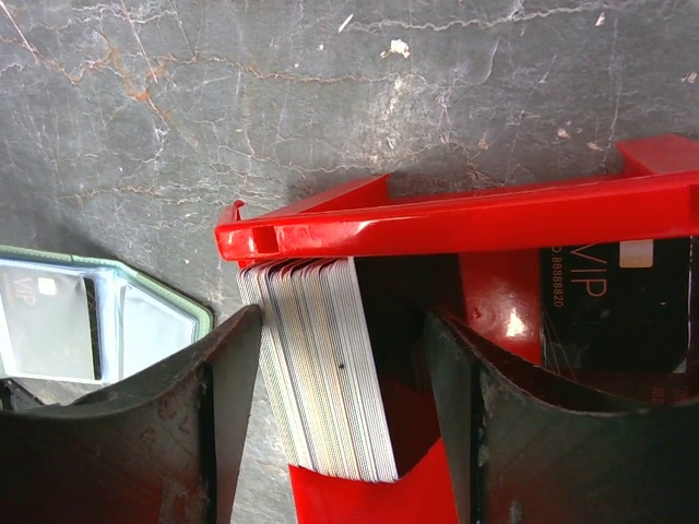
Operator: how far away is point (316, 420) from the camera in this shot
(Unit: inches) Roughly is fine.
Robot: 6 inches
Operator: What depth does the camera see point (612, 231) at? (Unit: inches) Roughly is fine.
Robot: 3 inches
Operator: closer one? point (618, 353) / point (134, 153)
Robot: Point (618, 353)
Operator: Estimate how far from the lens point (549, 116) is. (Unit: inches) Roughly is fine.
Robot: 6 inches
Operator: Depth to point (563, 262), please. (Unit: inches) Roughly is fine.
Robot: 6 inches
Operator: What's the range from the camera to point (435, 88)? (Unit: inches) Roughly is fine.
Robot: 6 inches
